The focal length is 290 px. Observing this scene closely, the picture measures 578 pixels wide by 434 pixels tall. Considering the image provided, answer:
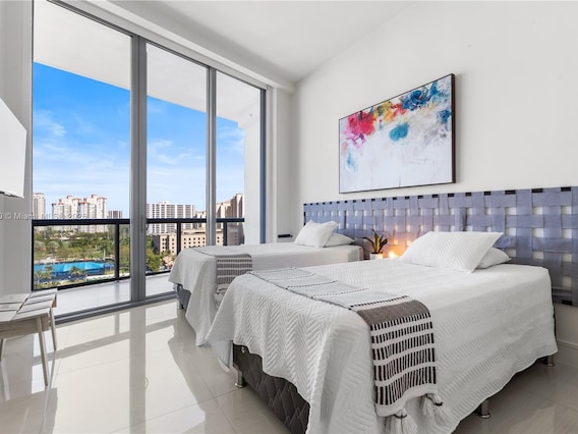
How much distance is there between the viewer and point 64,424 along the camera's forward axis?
1.40 metres

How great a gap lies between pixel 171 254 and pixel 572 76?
4.21 metres

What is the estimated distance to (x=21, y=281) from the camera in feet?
8.46

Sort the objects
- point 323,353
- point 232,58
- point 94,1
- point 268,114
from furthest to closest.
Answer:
point 268,114 > point 232,58 > point 94,1 > point 323,353

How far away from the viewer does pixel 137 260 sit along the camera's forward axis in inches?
131

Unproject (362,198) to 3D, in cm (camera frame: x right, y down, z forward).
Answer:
(88, -23, 357)

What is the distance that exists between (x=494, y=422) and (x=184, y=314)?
103 inches

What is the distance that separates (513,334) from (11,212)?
12.4ft

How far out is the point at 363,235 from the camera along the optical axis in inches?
138

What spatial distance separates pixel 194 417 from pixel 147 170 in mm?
2772

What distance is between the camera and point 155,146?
3.53 metres

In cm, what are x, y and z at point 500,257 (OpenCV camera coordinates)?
(149, 28, 213)

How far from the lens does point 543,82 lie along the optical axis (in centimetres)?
214

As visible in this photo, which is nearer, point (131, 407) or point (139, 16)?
point (131, 407)

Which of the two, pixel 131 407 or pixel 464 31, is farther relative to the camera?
pixel 464 31

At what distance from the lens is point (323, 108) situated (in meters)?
4.18

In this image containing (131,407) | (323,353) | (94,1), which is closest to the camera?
(323,353)

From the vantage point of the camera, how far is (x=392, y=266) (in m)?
2.19

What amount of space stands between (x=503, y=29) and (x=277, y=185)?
3087 millimetres

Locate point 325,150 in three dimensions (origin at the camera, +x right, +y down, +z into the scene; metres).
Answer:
(0.50, -0.94, 4.16)

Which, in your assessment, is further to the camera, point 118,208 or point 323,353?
point 118,208

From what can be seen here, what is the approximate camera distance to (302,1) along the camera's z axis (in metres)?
3.00

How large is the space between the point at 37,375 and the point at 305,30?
398 cm
